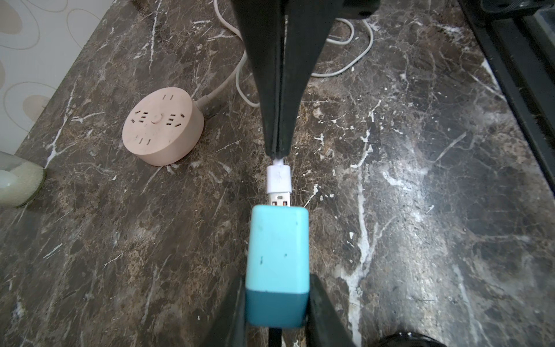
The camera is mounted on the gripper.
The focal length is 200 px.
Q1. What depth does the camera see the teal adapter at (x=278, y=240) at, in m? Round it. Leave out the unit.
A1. 0.08

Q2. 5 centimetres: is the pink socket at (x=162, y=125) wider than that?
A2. yes

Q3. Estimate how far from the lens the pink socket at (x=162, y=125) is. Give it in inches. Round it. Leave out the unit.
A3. 10

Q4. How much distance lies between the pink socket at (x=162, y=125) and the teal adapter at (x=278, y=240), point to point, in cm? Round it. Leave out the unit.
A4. 23

